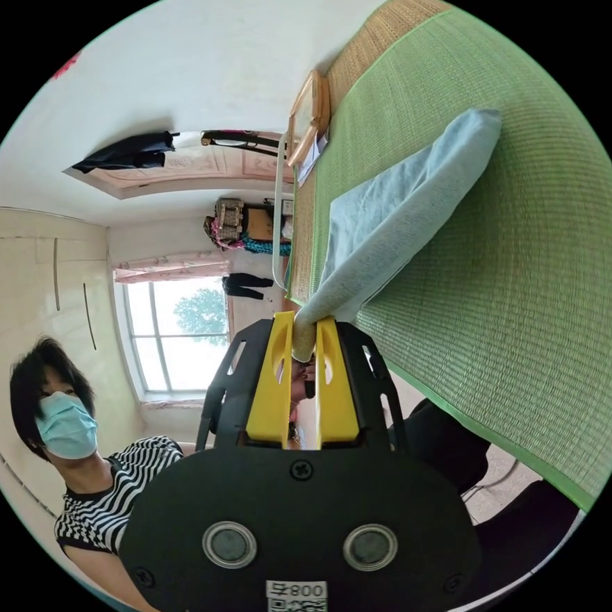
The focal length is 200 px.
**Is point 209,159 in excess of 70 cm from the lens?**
Yes

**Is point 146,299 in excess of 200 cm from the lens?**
Yes

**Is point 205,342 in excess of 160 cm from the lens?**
Yes

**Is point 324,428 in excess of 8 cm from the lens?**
No

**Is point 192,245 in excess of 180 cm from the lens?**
Yes

